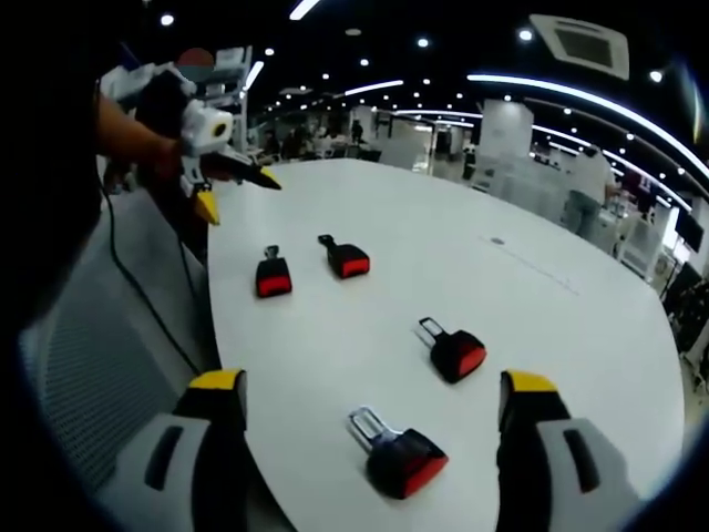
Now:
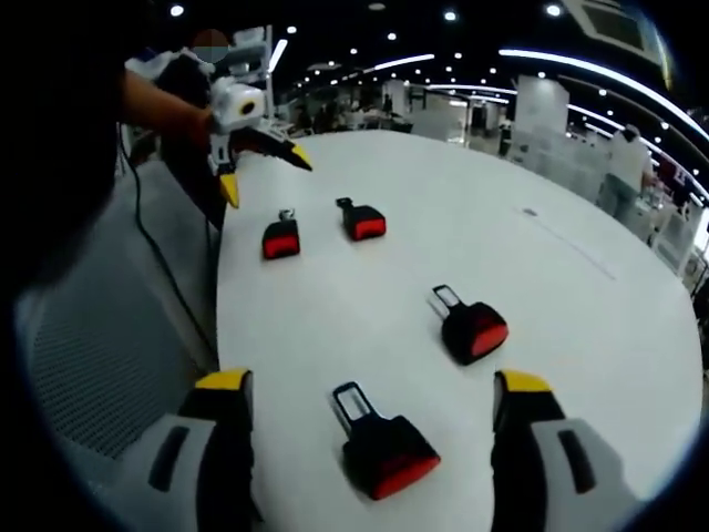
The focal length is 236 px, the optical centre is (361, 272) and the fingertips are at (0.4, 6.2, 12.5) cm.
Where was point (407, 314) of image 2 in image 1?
[397, 344]
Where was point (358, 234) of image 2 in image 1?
[345, 272]
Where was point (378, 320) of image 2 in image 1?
[374, 351]
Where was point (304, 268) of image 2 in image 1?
[297, 306]
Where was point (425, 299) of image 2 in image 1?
[412, 330]
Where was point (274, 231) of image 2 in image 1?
[265, 270]
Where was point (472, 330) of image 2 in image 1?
[457, 354]
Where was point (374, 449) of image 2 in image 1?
[394, 456]
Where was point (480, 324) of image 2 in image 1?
[462, 348]
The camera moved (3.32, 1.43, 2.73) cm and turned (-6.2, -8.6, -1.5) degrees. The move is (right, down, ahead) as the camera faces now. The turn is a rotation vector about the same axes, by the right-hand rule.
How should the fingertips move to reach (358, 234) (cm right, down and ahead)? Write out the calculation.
In image 1: (345, 272)
Lens distortion: small
With the camera's turn undone = (345, 272) rotated by (6.2, 8.6, 1.5) degrees = (381, 246)
Parallax in x = 381 - 358 = 23 px
Pixels from centre = 381 - 361 = 20 px
Depth = (focal length * move right - pixels from centre * move ahead) / parallax = (236 * 3.32 - 20 * 2.73) / 23 = (783.52 - 54.6) / 23 = 728.92 / 23 = 31.7 cm
Right of the camera = (x - centre x) * depth / focal length = (358 - 361) * 31.7 / 236 = -0.4 cm
Down from the camera = (y - centre y) * depth / focal length = (234 - 272) * 31.7 / 236 = -5.1 cm
Offset = (right, down, depth) - fingertips = (-0.4, -5.1, 31.7) - (0.4, 6.2, 12.5) = (-0.8, -11.3, 19.2) cm
Would closing now pinch that exact spot? no
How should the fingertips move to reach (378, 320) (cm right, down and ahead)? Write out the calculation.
In image 1: (374, 351)
Lens distortion: small
With the camera's turn undone = (374, 351) rotated by (6.2, 8.6, 1.5) degrees = (407, 325)
Parallax in x = 407 - 378 = 29 px
Pixels from centre = 407 - 361 = 46 px
Depth = (focal length * move right - pixels from centre * move ahead) / parallax = (236 * 3.32 - 46 * 2.73) / 29 = (783.52 - 125.58) / 29 = 657.94 / 29 = 22.7 cm
Right of the camera = (x - centre x) * depth / focal length = (378 - 361) * 22.7 / 236 = 1.6 cm
Down from the camera = (y - centre y) * depth / focal length = (320 - 272) * 22.7 / 236 = 4.6 cm
Offset = (right, down, depth) - fingertips = (1.6, 4.6, 22.7) - (0.4, 6.2, 12.5) = (1.2, -1.6, 10.2) cm
Would closing now pinch that exact spot? no
